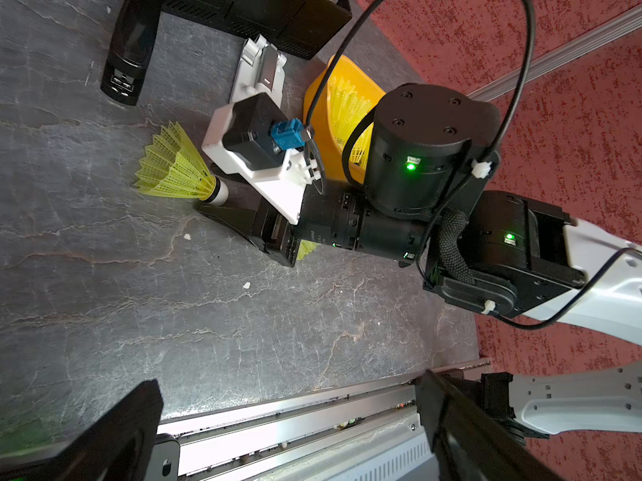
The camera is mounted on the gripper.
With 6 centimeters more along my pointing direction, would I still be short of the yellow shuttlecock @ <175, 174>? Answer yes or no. Yes.
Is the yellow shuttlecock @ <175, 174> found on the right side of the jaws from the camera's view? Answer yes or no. No.
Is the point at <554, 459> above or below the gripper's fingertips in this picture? Below.
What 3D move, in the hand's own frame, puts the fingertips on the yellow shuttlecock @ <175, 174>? Left by 9.2 centimeters, up by 3.3 centimeters, forward by 15.2 centimeters.
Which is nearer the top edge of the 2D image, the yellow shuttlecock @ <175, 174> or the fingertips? The yellow shuttlecock @ <175, 174>.
